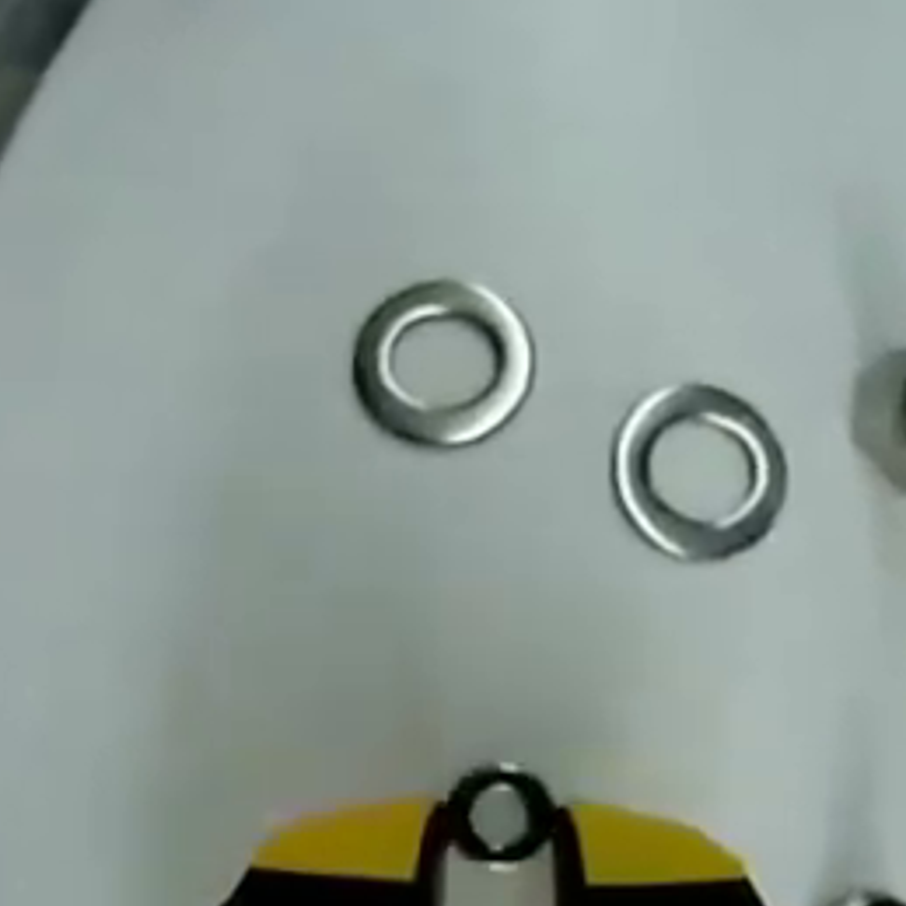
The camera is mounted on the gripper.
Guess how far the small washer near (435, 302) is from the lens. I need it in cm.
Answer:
The small washer near (435, 302) is at a depth of 15.2 cm.
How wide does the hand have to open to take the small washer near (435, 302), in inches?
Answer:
To fit around the small washer near (435, 302), the fingers should spread 1.4 in.
